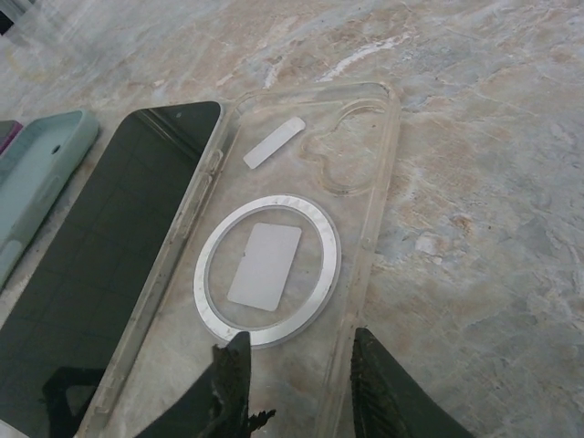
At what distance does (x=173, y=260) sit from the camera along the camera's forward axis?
14.0cm

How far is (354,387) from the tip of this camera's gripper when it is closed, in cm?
1.7

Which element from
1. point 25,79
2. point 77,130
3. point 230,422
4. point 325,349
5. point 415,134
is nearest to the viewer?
point 230,422

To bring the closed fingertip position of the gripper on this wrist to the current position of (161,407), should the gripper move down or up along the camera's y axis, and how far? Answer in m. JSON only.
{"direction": "down", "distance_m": 0.025}

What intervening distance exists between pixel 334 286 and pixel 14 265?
169 millimetres

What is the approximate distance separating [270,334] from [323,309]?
0.72 inches

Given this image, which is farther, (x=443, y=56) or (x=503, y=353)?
(x=443, y=56)

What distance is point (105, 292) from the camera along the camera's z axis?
0.136 m

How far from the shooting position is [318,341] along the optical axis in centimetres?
10.5

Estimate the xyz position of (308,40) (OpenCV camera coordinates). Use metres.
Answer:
(0.007, -0.093, 0.184)

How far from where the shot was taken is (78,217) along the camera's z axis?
16.5 cm

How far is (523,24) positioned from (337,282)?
12.4 centimetres

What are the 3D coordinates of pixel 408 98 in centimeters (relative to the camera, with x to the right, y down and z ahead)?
(4.4, -4.8, 13.9)

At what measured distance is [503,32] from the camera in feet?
0.453

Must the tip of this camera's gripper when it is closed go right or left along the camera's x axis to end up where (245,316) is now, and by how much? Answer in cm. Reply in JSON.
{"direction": "left", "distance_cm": 1.9}

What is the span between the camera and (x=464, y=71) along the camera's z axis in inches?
5.32

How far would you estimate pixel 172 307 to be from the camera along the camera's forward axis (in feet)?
0.429

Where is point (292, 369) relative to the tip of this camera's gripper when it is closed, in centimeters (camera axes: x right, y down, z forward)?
(-0.3, 0.9, 0.9)

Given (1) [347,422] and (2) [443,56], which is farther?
(2) [443,56]

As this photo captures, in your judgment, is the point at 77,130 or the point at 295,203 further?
the point at 77,130

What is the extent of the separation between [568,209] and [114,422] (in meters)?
0.153

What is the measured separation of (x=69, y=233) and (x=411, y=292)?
5.89 inches

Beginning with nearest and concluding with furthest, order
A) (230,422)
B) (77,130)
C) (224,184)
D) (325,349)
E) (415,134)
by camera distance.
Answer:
1. (230,422)
2. (325,349)
3. (415,134)
4. (224,184)
5. (77,130)

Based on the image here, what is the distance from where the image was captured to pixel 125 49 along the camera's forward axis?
0.269 m

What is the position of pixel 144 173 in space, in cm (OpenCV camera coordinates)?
(-6.9, -2.1, 16.2)

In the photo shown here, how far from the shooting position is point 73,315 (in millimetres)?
136

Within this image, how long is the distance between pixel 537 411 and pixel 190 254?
11.8 centimetres
